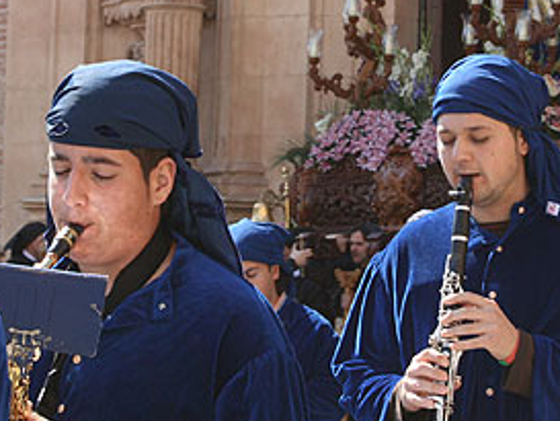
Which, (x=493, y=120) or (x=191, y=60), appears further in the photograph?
(x=191, y=60)

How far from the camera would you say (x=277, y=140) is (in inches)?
610

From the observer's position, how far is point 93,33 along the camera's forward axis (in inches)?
679

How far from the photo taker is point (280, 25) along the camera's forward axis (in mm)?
15500

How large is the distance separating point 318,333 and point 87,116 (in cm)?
347

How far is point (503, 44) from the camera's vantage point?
1236 centimetres

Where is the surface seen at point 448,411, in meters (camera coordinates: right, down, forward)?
(0.44, 0.53, 4.38)

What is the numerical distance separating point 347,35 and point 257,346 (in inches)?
417

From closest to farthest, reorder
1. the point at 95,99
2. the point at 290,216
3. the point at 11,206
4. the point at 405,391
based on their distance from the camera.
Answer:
the point at 95,99 → the point at 405,391 → the point at 290,216 → the point at 11,206

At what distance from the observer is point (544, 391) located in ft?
14.3

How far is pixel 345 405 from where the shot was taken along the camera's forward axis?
5045 millimetres

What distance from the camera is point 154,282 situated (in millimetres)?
3338

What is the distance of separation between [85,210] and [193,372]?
1.39 feet

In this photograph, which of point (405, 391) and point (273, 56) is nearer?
point (405, 391)

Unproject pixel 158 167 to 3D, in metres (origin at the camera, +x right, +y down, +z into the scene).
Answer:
(-0.25, -0.09, 3.43)

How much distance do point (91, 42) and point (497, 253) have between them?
13.0 meters

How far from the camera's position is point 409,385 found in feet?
14.3

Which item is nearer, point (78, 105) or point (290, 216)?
point (78, 105)

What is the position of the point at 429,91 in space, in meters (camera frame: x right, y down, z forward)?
(1.19, -0.94, 13.05)

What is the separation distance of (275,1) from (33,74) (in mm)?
3444

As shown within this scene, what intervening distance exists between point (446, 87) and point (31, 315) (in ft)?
6.26

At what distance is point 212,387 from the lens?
3197 mm

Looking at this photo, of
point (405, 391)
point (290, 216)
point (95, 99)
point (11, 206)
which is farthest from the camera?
point (11, 206)
